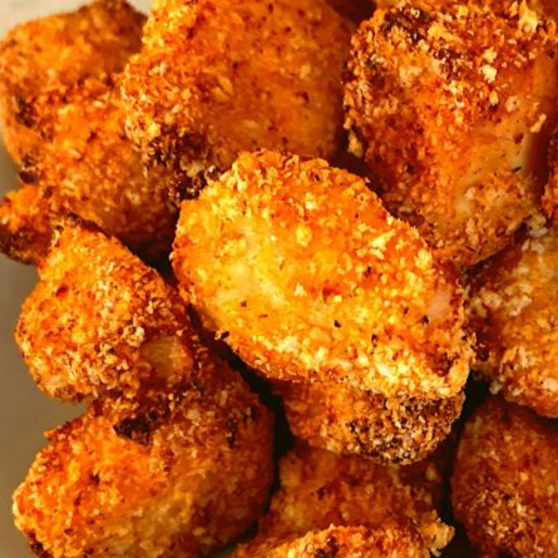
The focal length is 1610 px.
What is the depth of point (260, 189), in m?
0.264
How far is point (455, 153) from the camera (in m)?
0.276
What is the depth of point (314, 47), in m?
0.294
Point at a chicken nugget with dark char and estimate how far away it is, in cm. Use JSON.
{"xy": [319, 280], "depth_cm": 26.3}
